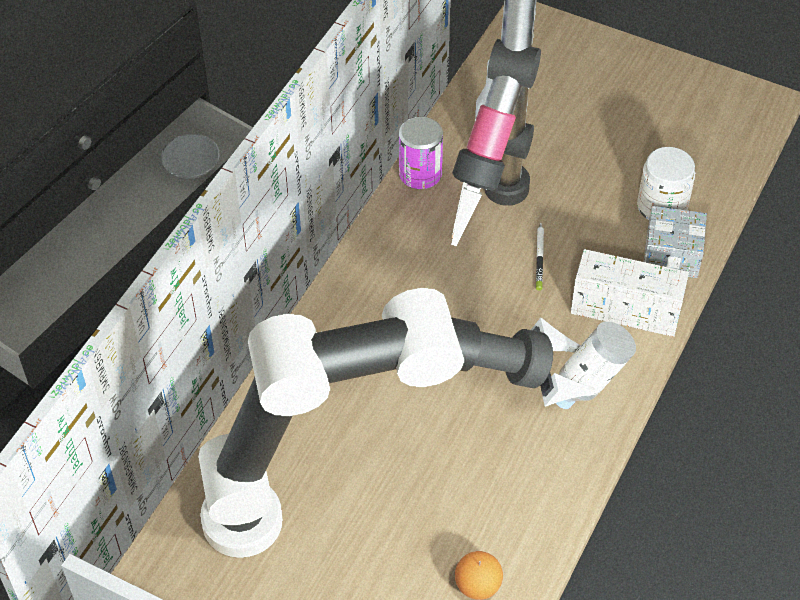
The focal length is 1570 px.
Along the viewing direction, how far away is the spot at pixel (655, 319)?
=> around 2.48 meters
What's the camera depth reading for the box located at (629, 292)?
=> around 2.45 meters
What distance is the bottle located at (598, 359) from the camera at?
=> around 2.13 meters
So how far away from us is the can located at (420, 152) in this picture?
=> around 2.61 meters
Depth to the jar located at (666, 180), please.
=> around 2.56 meters
What distance separates the spot at pixel (384, 154) from the camera?
=> around 3.08 meters
What's the depth to the spot at pixel (395, 220)?
=> around 2.65 meters
